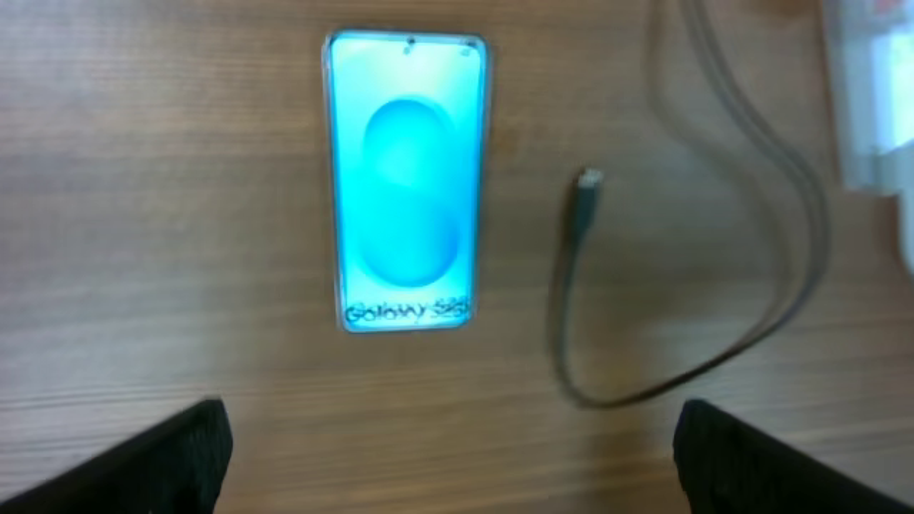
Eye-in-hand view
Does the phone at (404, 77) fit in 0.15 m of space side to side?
Yep.
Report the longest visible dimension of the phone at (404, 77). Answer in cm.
14.6 cm.
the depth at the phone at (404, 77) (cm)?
20.4 cm.
